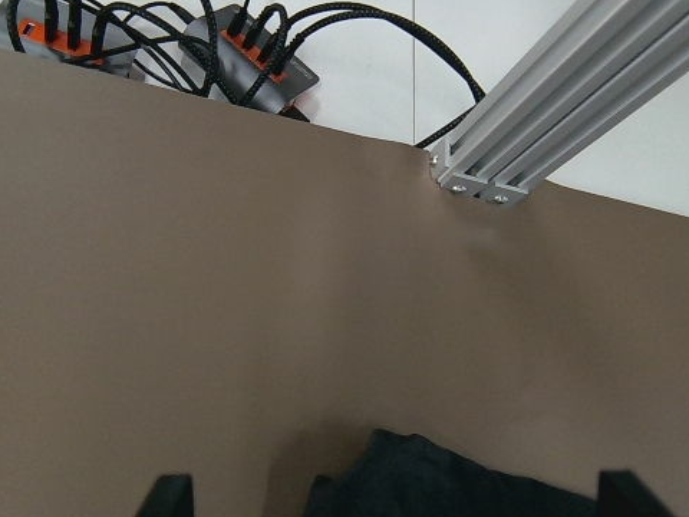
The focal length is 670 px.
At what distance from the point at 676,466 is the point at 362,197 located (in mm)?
271

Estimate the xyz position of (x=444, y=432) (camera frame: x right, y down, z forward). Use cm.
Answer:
(5.8, 10.1, 39.1)

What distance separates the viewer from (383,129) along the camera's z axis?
55.8cm

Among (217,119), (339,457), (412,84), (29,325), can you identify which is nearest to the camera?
(29,325)

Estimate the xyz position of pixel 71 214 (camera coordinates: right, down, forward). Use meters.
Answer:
(-0.147, -0.024, 0.358)

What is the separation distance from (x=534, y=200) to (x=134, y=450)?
0.319 meters

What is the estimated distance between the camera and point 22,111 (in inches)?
14.49

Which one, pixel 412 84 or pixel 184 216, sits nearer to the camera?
pixel 184 216

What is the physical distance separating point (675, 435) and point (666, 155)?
31.9 centimetres

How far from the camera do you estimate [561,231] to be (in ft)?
1.593

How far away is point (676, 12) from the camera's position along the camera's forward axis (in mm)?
300

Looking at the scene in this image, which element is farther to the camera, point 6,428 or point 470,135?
point 470,135

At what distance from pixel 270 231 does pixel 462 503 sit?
189 millimetres

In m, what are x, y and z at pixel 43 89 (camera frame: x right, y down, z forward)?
(-0.171, -0.096, 0.377)

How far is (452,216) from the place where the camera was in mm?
453

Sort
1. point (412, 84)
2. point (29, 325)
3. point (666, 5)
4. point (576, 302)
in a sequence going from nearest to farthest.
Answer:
point (666, 5) < point (29, 325) < point (576, 302) < point (412, 84)

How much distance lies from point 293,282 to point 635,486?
27.6cm

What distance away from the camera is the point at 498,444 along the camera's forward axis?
40.1 centimetres

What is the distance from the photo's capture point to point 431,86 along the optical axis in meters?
0.595

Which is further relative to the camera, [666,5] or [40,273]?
[40,273]

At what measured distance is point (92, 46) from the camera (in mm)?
442

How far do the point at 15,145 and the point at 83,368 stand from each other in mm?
129

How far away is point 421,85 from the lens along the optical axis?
1.940ft
